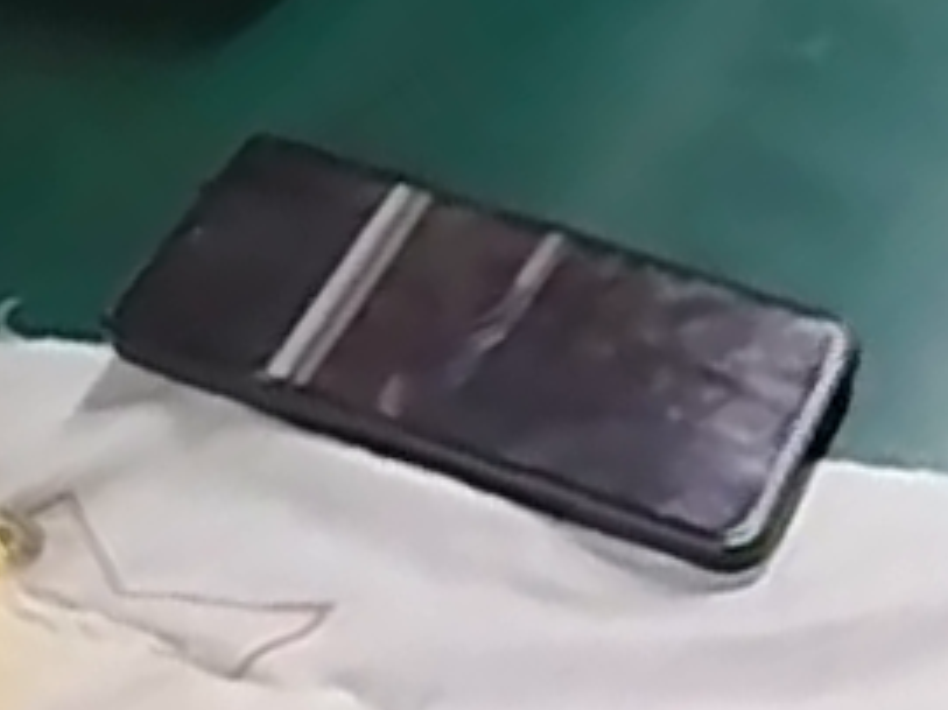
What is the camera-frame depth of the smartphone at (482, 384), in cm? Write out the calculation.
Edge pixels: (170, 232), (818, 459)
Physical span across the line of sight ≈ 15.8 cm
Span in pixels = √((818 - 170)² + (459 - 232)²) = 687 px
Focal length ≈ 2190 px
Depth = focal length · physical span / span in pixels = 2190 · 15.8 / 687 = 50.4 cm
